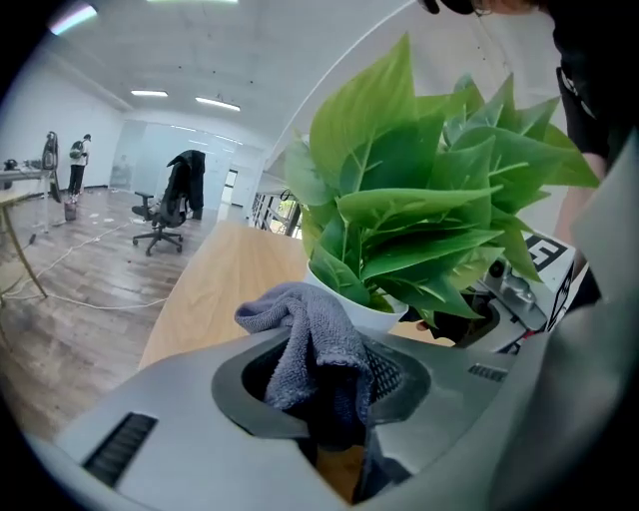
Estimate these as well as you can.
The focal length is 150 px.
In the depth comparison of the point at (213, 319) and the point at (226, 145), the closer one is the point at (213, 319).
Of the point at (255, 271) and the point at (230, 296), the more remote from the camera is the point at (255, 271).
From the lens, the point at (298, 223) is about 876 mm away.
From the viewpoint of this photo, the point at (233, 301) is 210 mm away.
